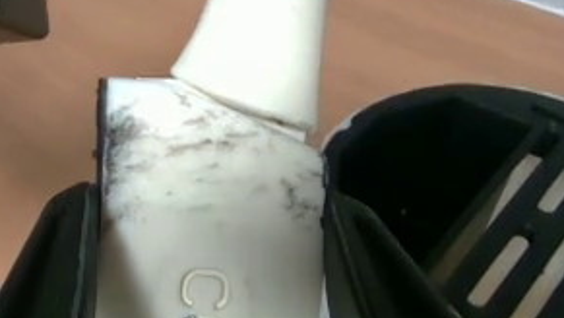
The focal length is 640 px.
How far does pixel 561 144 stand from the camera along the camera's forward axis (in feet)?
0.94

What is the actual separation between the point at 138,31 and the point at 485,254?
1.857 feet

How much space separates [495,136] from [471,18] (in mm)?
450

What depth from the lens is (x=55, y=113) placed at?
2.042ft

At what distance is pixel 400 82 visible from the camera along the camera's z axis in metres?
0.64

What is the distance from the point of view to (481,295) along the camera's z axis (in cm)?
23.8

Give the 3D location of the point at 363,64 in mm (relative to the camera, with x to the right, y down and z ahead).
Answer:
(75, -91, 661)

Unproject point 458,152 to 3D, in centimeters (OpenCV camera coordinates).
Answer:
(7.6, -0.2, 30.2)

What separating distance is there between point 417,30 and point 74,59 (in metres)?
0.36

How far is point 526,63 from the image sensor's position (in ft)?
2.16

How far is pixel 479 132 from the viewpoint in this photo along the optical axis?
0.979 ft

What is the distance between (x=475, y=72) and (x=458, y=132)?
0.37m

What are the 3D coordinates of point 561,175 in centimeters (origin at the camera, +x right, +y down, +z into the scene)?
(11.1, 0.8, 28.1)

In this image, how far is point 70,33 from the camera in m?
0.73

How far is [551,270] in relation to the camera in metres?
0.25

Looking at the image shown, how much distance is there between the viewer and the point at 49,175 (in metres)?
0.56
